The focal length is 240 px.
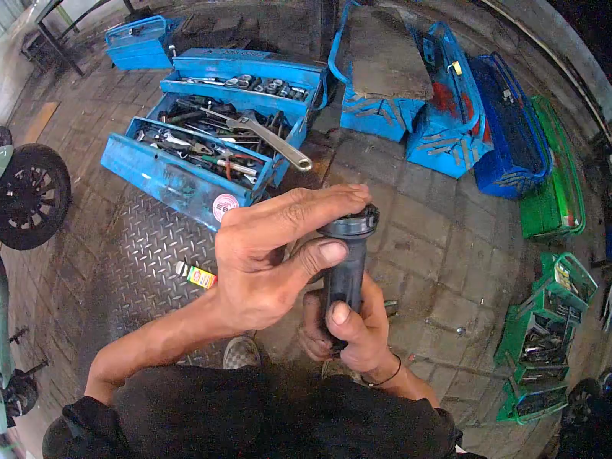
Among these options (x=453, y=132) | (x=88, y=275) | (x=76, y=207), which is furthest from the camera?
(x=76, y=207)

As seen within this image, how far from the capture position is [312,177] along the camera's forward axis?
0.663 metres

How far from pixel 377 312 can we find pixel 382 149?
0.618m

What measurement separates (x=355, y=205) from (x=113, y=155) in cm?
70.7

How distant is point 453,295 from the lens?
1.942 feet

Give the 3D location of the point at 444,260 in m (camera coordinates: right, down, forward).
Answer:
(0.415, 0.091, 0.616)

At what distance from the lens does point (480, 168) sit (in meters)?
0.624

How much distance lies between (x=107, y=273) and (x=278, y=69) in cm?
85.4

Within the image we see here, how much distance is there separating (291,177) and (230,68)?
0.417 meters

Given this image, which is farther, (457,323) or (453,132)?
(457,323)

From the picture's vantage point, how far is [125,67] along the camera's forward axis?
833mm

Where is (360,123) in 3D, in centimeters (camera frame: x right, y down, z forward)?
(17.0, -31.6, 64.8)

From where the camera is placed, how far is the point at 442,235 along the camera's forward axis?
2.074 feet

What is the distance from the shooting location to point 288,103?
1.879ft

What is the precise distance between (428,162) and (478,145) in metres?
0.184

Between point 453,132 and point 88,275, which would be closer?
point 453,132

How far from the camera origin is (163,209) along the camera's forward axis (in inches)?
24.94

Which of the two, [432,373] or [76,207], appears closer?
[432,373]

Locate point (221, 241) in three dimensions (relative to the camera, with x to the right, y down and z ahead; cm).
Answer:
(-5.3, 0.7, 14.2)

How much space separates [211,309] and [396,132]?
682mm

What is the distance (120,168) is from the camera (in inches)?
19.36

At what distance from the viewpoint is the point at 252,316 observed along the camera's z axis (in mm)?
159

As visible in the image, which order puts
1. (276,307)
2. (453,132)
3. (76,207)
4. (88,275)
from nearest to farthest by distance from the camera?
1. (276,307)
2. (453,132)
3. (88,275)
4. (76,207)
